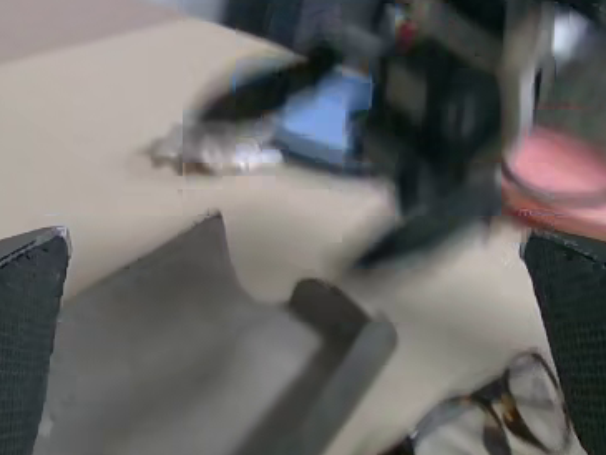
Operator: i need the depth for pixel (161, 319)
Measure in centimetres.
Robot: 32.5
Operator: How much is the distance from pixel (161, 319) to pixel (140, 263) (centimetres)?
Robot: 3.1
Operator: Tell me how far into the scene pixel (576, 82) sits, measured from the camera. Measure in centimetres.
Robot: 32.9
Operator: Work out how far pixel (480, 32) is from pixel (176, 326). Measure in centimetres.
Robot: 19.3
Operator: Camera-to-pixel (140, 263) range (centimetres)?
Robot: 33.0
